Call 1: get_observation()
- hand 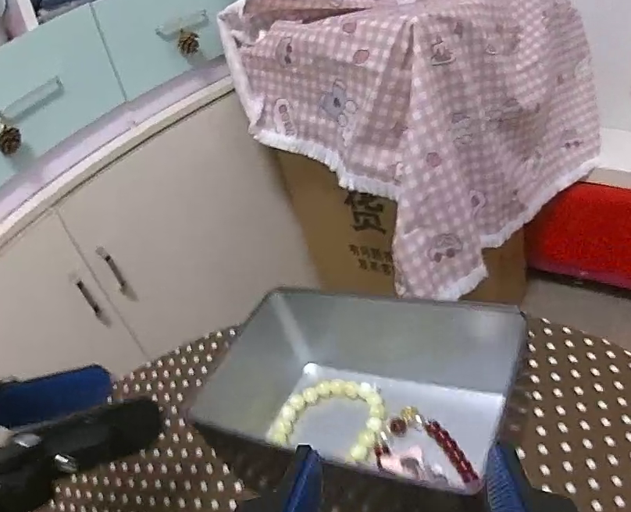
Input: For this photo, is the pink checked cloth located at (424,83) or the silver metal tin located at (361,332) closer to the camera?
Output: The silver metal tin
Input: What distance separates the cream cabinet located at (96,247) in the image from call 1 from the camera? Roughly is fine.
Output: Approx. 83cm
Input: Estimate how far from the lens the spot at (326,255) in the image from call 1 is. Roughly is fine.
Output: Approx. 122cm
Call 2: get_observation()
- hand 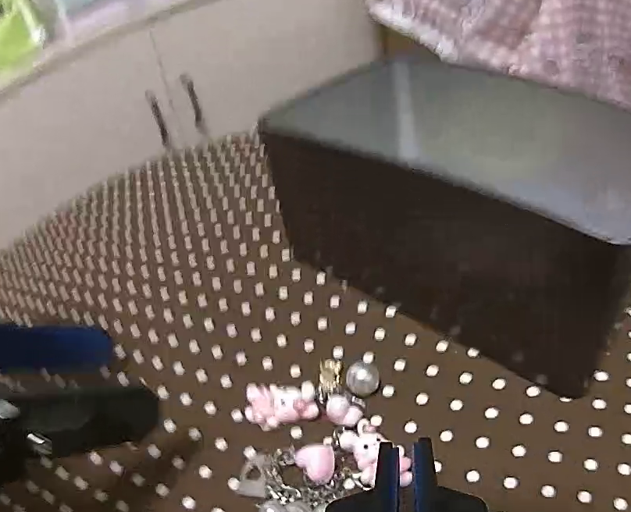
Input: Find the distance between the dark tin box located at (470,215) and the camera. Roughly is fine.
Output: Approx. 13cm
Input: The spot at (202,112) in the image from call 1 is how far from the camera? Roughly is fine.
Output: Approx. 96cm
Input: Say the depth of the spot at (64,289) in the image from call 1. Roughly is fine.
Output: Approx. 79cm
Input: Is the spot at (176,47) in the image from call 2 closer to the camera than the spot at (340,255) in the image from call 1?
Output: Yes
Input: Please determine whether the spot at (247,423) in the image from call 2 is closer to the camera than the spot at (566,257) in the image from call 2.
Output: No
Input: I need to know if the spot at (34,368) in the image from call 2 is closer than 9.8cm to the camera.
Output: No
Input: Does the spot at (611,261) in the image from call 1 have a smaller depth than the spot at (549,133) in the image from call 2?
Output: No
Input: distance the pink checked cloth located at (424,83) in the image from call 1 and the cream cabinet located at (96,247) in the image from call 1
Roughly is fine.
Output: Approx. 63cm
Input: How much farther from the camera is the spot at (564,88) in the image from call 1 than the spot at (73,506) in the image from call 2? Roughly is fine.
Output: 86cm
